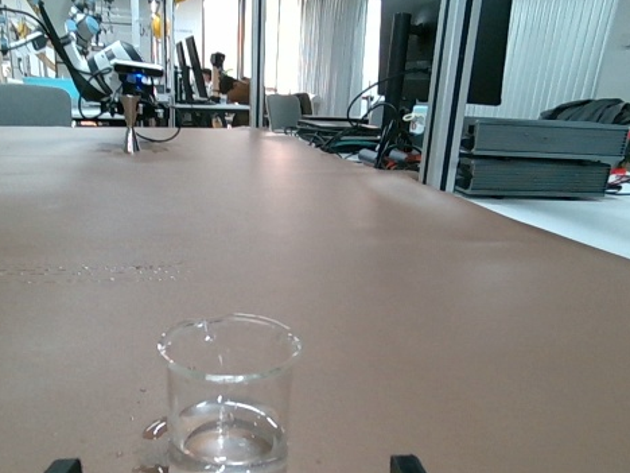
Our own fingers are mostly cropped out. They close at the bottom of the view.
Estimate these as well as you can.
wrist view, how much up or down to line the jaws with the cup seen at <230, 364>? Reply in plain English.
You need 0.8 inches up.
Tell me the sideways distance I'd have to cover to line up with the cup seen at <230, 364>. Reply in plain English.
0.2 inches left, more or less.
